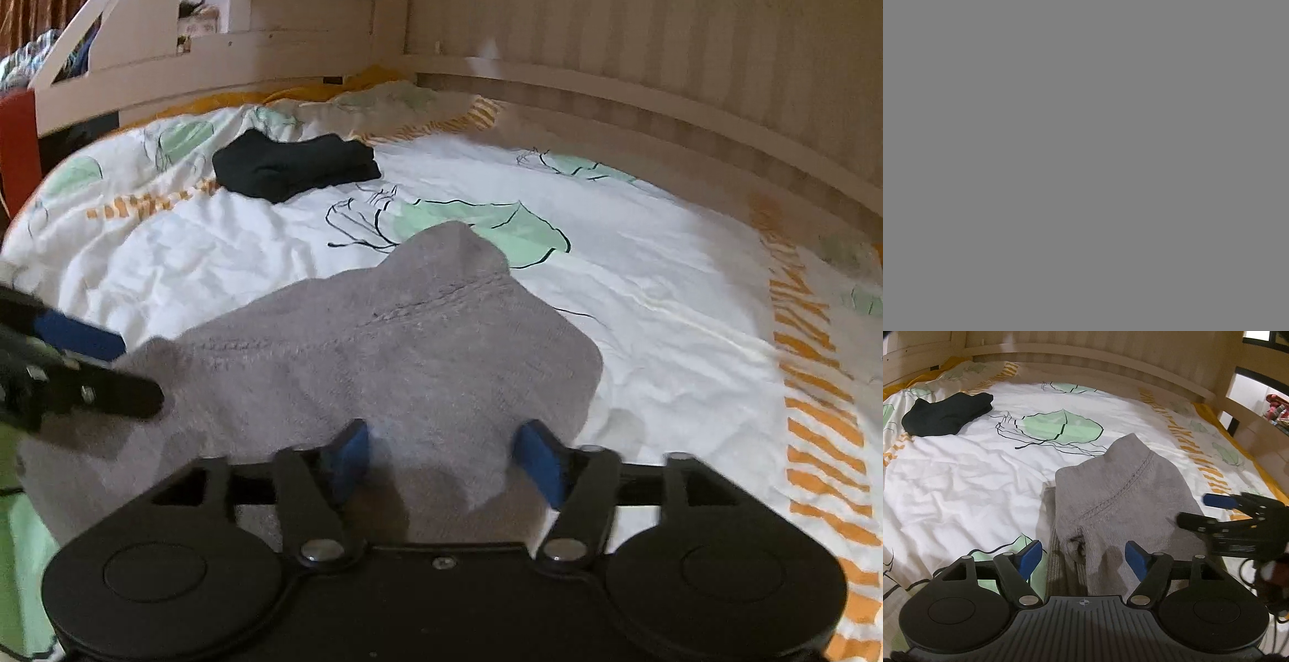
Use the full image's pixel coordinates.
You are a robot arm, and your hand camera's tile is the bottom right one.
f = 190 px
Checking: how far is the bedspread at pixel (x=959, y=474) from my camera right now?
A. 18 cm
B. 13 cm
C. 9 cm
D. 26 cm
Answer:
D
Can you tell me which is farther away, pixel (x=967, y=550) or pixel (x=1060, y=354)?
A. pixel (x=967, y=550)
B. pixel (x=1060, y=354)
Answer:
B
How far away does the folded black garment at pixel (x=947, y=413) sit from the point where this was shot?
A. 34 cm
B. 90 cm
C. 55 cm
Answer:
A
is the wooden bed rail at pixel (x=1086, y=364) further away than 150 cm from cam
A. Yes
B. No
Answer:
B
In this picture, how far from the camera is pixel (x=1059, y=441)?
A. 20 cm
B. 10 cm
C. 5 cm
D. 40 cm
Answer:
D
Determine the distance from the bedspread at pixel (x=959, y=474) to the wooden bed rail at pixel (x=1086, y=364).
A. 56 cm
B. 111 cm
C. 218 cm
D. 430 cm
Answer:
B
